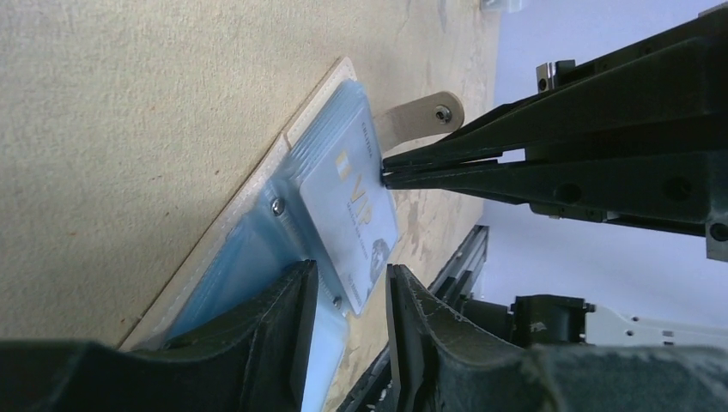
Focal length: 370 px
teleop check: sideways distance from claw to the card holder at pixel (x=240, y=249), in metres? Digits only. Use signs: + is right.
-0.032
